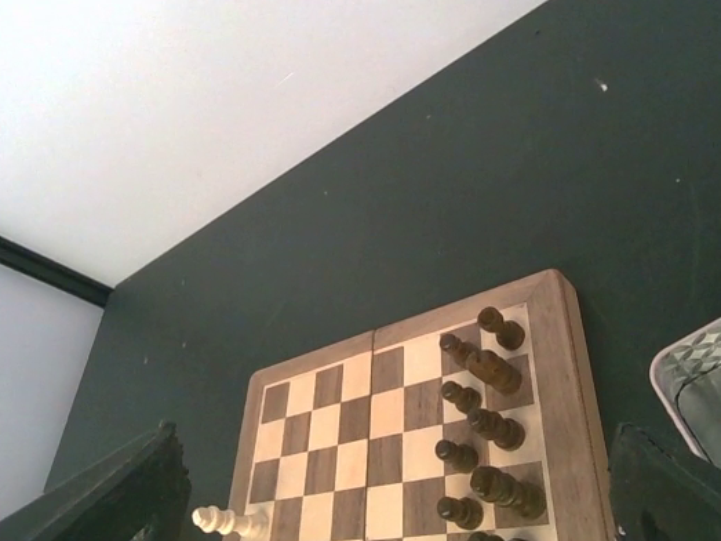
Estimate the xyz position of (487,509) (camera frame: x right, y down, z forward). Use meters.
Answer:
(0.067, 0.127, 0.281)

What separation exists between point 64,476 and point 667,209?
2.465 feet

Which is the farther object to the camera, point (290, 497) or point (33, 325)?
point (33, 325)

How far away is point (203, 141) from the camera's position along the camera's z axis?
686 mm

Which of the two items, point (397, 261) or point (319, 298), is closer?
point (397, 261)

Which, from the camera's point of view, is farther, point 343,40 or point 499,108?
point 343,40

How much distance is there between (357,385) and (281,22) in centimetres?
38.5

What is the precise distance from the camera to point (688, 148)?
32.6cm

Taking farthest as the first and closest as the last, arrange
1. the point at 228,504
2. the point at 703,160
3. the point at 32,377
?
the point at 32,377
the point at 228,504
the point at 703,160

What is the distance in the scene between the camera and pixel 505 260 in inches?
15.06

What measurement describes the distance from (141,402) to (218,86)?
0.384 m

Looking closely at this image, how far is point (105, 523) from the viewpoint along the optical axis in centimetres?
7.1

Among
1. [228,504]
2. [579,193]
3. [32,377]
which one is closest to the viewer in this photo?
[579,193]

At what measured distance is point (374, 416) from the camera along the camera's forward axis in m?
0.363

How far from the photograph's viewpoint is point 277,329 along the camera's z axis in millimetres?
532

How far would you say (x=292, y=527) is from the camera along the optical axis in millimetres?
366

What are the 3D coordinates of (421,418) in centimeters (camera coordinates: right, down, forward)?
(3.8, 9.3, 33.7)

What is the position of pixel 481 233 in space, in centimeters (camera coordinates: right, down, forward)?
(9.3, -2.8, 41.0)

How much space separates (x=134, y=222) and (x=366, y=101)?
1.356 feet

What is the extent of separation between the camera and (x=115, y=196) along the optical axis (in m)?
0.772

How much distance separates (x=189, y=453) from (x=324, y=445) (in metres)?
0.216

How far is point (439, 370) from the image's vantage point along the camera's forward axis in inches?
13.59

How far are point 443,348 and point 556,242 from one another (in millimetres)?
113
